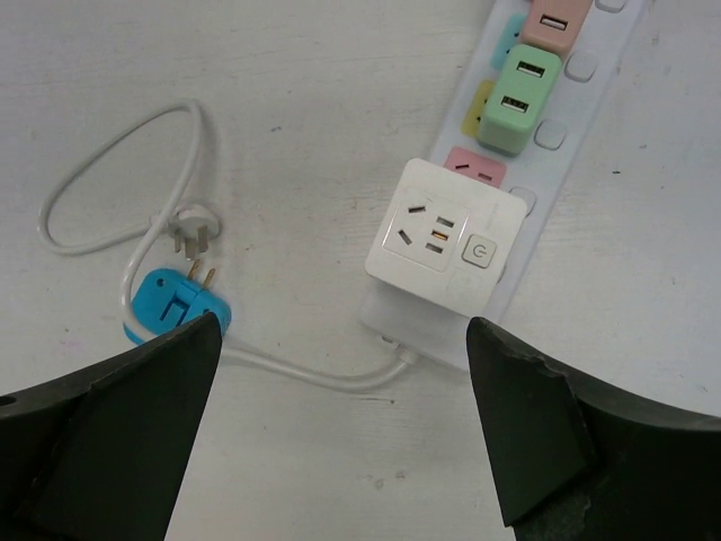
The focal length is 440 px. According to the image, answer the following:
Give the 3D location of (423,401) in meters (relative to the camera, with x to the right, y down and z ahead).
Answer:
(0.041, 0.081, 0.288)

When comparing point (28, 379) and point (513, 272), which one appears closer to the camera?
point (513, 272)

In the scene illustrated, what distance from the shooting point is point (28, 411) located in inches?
2.77

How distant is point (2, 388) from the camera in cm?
33.7

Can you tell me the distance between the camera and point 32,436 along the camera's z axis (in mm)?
65

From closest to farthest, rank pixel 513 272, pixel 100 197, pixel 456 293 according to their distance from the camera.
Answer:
pixel 456 293
pixel 513 272
pixel 100 197

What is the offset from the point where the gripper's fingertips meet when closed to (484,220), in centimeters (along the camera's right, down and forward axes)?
(6.2, -4.2, 4.8)

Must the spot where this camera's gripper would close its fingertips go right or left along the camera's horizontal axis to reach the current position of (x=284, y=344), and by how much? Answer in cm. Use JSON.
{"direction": "left", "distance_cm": 4.6}

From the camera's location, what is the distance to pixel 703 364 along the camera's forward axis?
26.2 cm

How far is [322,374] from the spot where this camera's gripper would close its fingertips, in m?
0.158

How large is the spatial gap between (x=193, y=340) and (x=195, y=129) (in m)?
0.233

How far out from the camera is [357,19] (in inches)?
11.75

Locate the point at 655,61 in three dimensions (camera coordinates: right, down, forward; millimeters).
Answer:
(182, -133, 269)

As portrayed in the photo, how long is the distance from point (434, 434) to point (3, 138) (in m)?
0.392

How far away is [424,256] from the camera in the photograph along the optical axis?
0.201 metres

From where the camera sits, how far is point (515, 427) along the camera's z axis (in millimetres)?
103

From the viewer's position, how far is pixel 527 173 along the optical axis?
263 mm

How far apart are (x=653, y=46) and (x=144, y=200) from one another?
35.4cm

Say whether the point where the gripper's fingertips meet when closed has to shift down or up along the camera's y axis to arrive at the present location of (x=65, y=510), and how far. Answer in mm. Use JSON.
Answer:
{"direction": "down", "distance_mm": 23}

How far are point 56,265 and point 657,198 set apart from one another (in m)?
0.419

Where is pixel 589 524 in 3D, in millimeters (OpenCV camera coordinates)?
(39, 42, 74)

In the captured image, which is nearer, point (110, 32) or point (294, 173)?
point (294, 173)

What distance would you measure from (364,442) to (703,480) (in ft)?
0.849

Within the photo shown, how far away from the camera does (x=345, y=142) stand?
11.74 inches

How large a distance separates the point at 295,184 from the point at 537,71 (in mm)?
164

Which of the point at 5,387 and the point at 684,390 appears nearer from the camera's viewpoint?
the point at 684,390

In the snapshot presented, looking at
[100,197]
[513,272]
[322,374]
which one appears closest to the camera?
[513,272]
